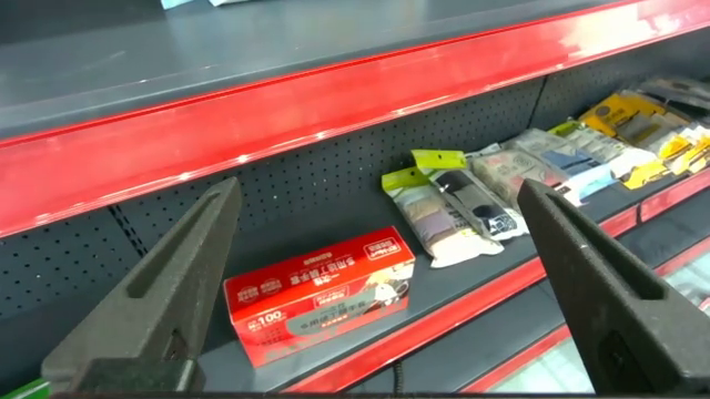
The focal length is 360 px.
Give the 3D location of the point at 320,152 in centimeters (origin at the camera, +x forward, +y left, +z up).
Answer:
(66.1, 6.2, 10.0)

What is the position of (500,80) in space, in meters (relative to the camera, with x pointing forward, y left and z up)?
(0.265, -0.109, 0.094)

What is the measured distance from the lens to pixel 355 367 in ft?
1.701

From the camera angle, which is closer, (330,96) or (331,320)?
(330,96)

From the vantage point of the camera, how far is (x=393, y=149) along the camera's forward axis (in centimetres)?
72.9

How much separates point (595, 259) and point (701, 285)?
5.149ft

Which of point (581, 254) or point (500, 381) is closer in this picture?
point (581, 254)

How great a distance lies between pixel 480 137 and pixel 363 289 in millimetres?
517

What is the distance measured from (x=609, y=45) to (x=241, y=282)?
46.0cm

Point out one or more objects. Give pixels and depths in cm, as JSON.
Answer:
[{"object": "red tissue box", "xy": [322, 294], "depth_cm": 44.5}]

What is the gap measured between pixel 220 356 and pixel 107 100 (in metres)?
0.436

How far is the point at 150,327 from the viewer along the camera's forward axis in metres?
0.072

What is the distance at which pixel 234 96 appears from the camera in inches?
7.55

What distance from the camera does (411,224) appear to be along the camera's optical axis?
26.30 inches

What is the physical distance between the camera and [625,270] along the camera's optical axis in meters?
0.086

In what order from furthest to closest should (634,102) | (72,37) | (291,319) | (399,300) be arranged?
(634,102), (399,300), (291,319), (72,37)

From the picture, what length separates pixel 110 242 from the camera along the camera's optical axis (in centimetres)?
56.9

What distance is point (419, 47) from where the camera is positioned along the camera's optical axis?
23.0cm
